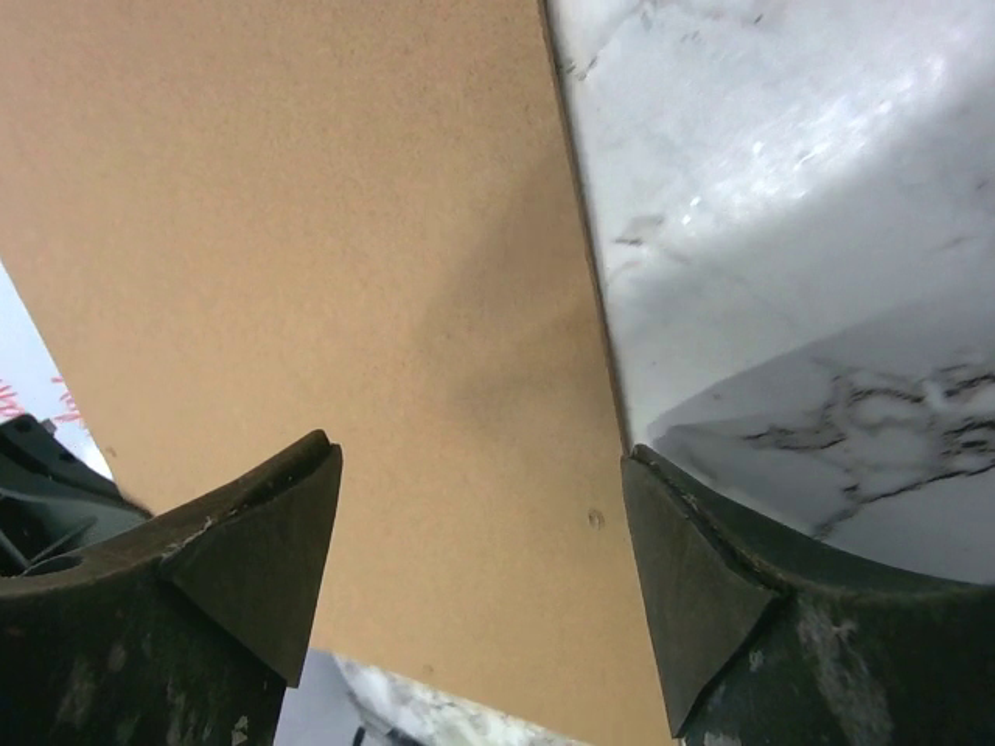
> how far left-right is the brown backing board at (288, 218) relative to the hand
(in cm)
Left 6cm.
> Would the brown backing board remain out ahead of the end effector after it moves 6cm forward? Reply YES or NO.
YES.
